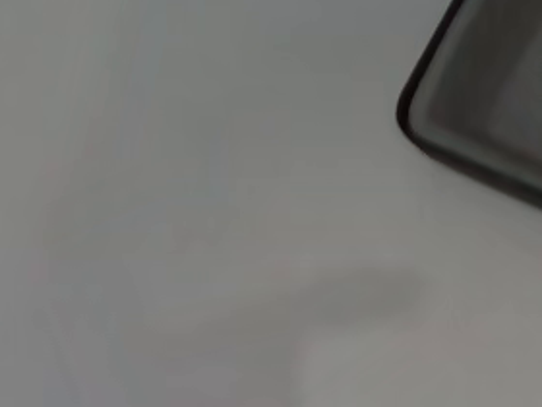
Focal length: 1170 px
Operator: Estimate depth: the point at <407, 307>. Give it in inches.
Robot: ~9.4 in
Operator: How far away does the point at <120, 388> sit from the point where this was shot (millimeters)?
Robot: ~261 mm
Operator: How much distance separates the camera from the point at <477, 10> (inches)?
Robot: ~9.4 in
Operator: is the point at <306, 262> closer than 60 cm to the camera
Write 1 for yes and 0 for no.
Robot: 1
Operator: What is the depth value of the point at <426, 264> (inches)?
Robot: ~9.4 in
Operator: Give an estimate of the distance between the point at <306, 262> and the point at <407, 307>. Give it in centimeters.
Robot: ~2.4 cm
